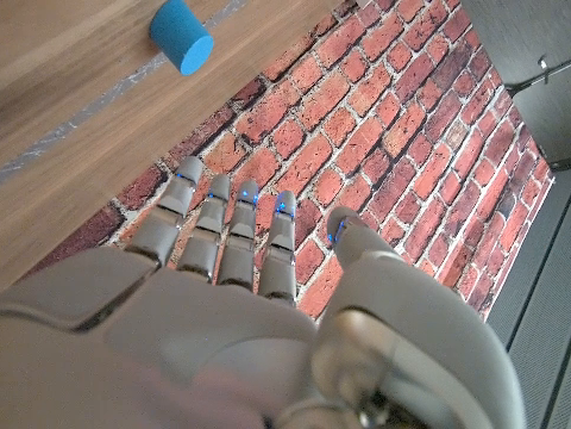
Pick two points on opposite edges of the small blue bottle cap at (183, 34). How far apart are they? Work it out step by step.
Physical size ≈ 3.8 cm
Opposite edges: (162, 52), (199, 21)
Apparent size = √((199 - 162)² + (52 - 21)²) = 48 px
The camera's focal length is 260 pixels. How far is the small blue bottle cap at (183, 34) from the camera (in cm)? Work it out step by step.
Depth = focal length × physical size / apparent size = 260 × 3.8 / 48 = 20.6 cm
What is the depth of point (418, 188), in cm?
69.1
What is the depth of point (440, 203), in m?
0.713
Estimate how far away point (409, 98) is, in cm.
72.2
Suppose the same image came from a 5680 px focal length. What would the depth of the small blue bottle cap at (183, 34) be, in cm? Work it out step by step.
Depth = focal length × physical size / apparent size = 5680 × 3.8 / 48 = 449.7 cm
